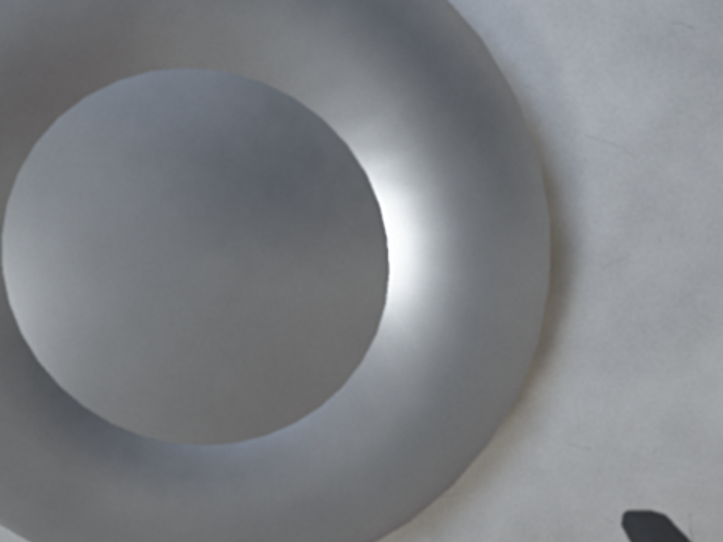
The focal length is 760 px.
Say the depth of the plate at column 189, row 242. (in meters)
~0.220 m
Depth estimate for pixel column 352, row 73, please. (in meters)
~0.206 m
How far does the camera sit from pixel column 156, row 201? (in meters)
~0.216 m
What's nearer the camera in this picture, pixel column 0, row 2 or pixel column 316, row 368?
pixel column 0, row 2
